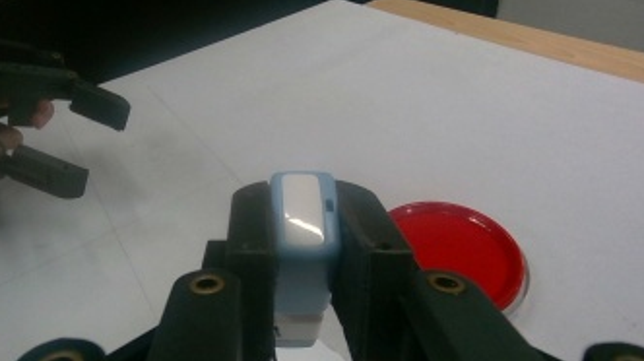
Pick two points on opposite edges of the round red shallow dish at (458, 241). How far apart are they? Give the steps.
Real size ≈ 7.2 cm
Opposite edges: (394, 209), (526, 280)
Size in the image = √((526 - 394)² + (280 - 209)²) = 150 px
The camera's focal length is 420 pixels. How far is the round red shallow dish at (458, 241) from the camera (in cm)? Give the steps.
Distance from the camera = focal length · real size / size in the image = 420 · 7.2 / 150 = 20.2 cm
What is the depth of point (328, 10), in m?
0.54
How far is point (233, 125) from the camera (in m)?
0.36
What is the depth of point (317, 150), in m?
0.32
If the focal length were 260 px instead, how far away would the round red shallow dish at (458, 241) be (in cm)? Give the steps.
Distance from the camera = focal length · real size / size in the image = 260 · 7.2 / 150 = 12.5 cm
